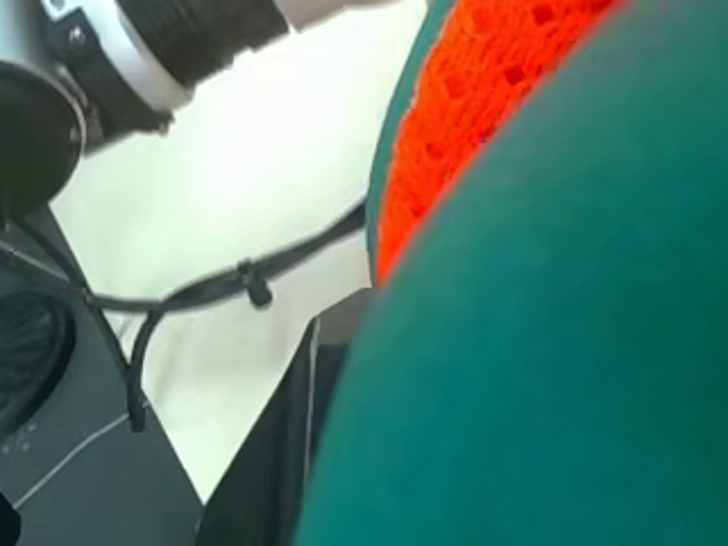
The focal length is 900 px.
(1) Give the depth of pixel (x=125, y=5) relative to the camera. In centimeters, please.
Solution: It's 25.7 cm away.
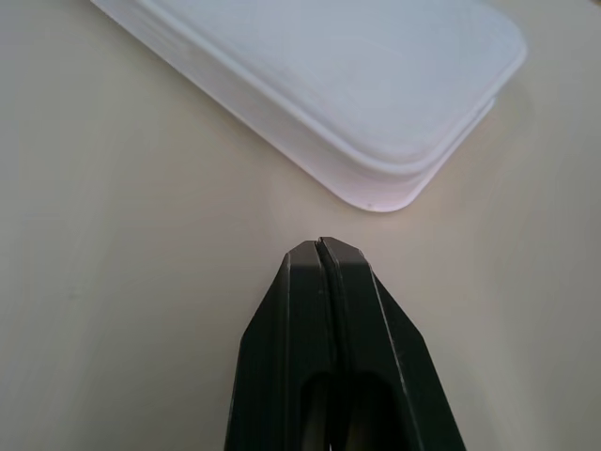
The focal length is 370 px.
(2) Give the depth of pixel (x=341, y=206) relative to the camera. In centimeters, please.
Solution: It's 11.2 cm away.
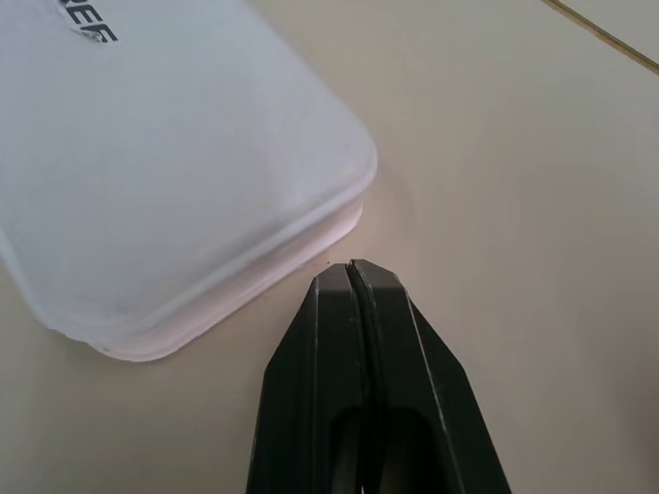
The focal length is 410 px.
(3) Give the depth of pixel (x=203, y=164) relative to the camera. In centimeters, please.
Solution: It's 9.1 cm away.
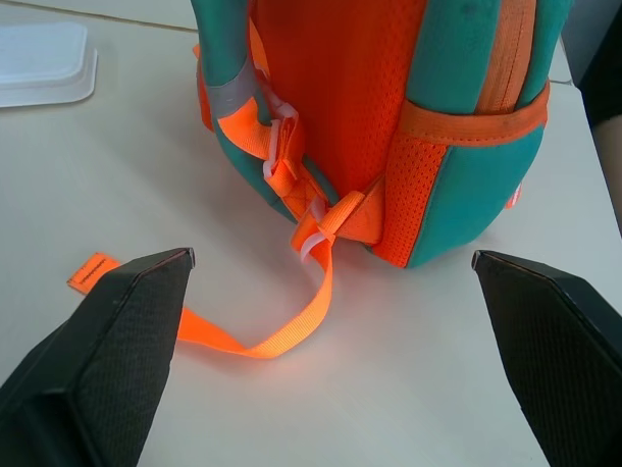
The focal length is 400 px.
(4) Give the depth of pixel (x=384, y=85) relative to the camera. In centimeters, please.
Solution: It's 15.0 cm away.
